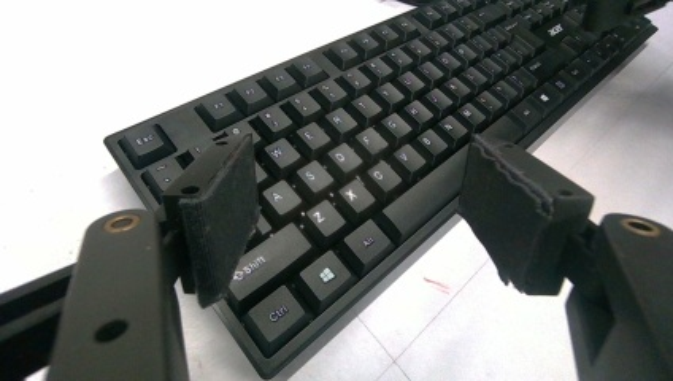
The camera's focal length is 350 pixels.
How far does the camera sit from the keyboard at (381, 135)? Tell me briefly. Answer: Looks like 7.3 inches.
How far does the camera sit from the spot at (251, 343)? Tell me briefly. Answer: Looks like 4.9 inches.
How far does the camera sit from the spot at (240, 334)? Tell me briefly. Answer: Looks like 4.9 inches.
